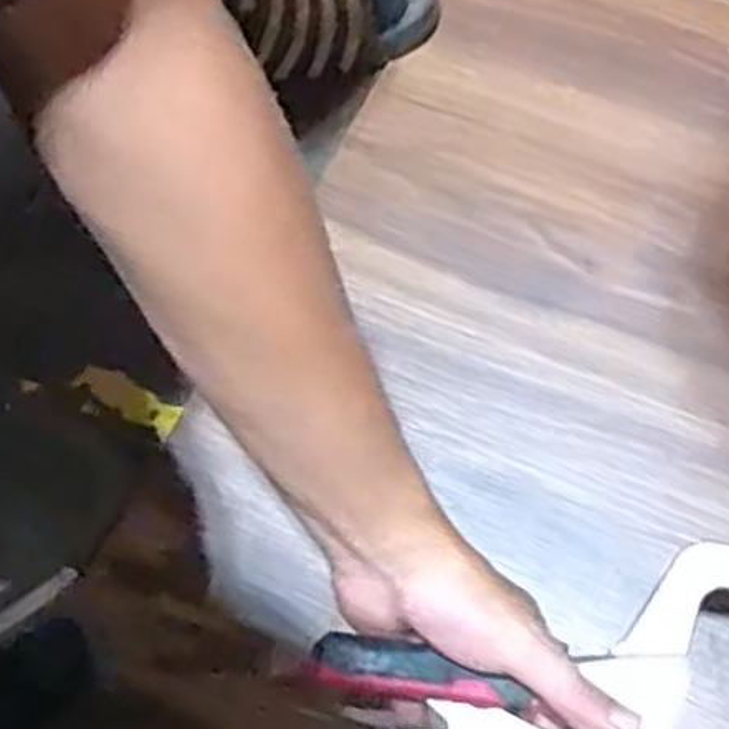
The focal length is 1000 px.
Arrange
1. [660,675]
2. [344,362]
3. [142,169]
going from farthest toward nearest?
[660,675] → [344,362] → [142,169]

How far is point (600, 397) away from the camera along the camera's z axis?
577mm

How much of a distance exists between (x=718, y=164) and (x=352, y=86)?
250 millimetres

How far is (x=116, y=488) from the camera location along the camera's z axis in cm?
60.4

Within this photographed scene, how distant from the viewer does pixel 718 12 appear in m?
0.665

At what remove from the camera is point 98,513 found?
23.34 inches

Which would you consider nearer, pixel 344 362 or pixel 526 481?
pixel 344 362

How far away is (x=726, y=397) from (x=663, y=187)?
0.143 meters

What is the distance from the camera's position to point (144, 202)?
0.355 metres

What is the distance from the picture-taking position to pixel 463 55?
679 mm

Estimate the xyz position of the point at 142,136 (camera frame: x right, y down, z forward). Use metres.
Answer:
(-0.073, -0.076, 0.340)

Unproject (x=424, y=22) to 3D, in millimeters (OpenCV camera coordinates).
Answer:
(42, -236, 686)

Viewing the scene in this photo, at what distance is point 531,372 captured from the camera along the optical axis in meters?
0.588

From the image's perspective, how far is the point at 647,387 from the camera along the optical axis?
576mm

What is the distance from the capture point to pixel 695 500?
1.793ft

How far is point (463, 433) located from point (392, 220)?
0.484 ft

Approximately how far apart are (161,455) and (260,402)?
0.247 metres

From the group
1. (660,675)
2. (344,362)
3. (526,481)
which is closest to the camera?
(344,362)

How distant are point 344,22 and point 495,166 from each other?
0.141m

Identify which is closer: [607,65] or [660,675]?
[660,675]

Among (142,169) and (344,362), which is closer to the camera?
(142,169)

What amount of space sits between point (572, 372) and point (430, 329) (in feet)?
0.292

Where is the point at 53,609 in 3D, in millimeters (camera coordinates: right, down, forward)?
(-164, 130, 551)
